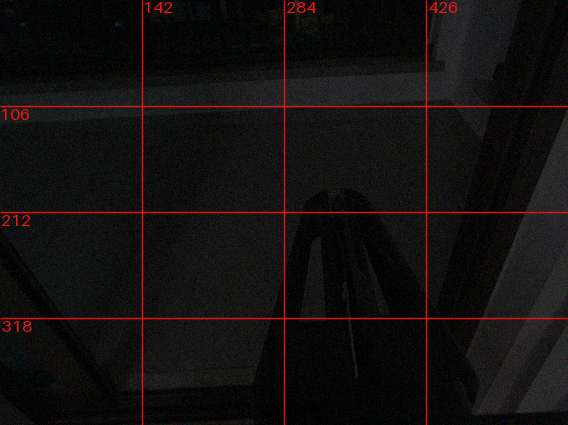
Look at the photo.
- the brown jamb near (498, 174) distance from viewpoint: 442 millimetres.
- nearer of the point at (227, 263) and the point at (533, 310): The point at (533, 310).
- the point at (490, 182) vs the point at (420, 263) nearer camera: The point at (490, 182).
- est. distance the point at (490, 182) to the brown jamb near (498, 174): 20 millimetres.
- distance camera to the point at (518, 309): 443 millimetres.
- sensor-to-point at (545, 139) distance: 363 millimetres.
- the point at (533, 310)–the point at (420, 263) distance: 906 millimetres.
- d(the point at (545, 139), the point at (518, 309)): 204 millimetres.
